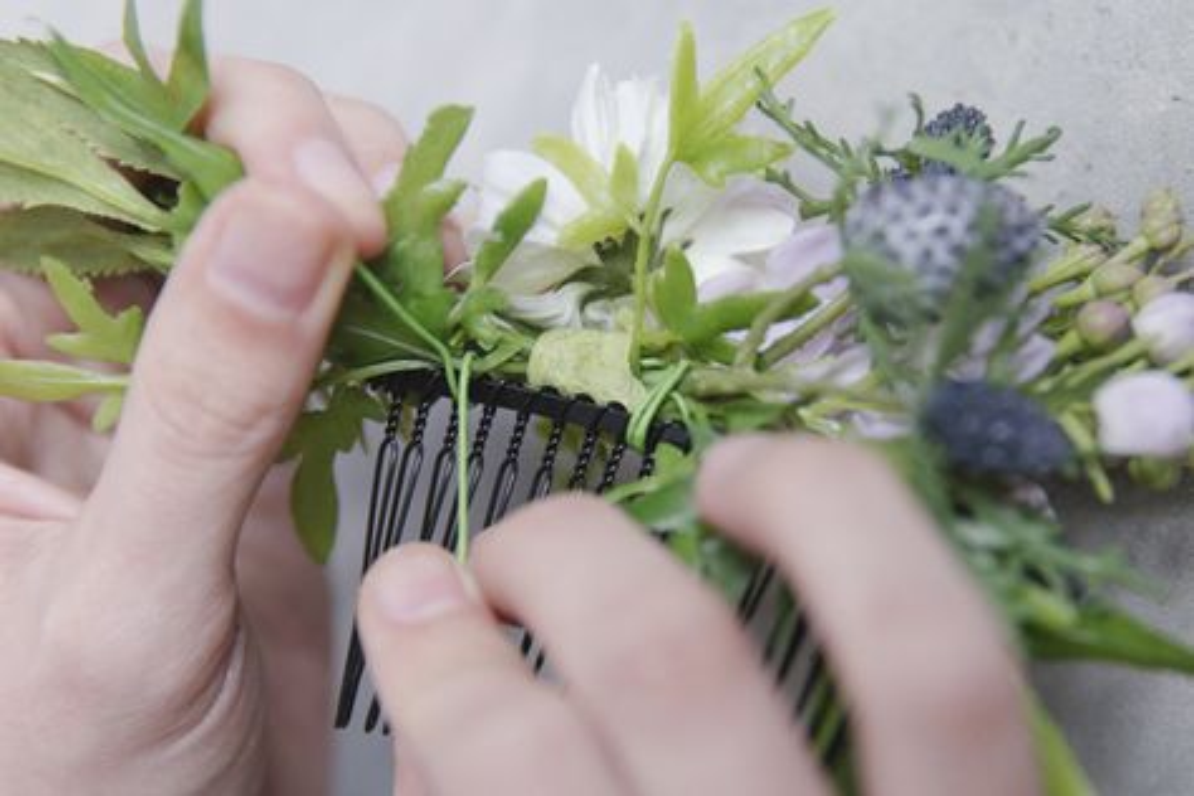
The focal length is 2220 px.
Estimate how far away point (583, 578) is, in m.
0.219
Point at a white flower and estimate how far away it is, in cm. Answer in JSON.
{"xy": [686, 202], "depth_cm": 29.1}
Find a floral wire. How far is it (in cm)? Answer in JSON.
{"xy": [462, 462], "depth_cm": 27.4}
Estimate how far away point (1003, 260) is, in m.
0.229
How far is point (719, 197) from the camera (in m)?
0.294
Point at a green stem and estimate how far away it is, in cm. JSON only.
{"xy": [646, 260], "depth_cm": 27.8}
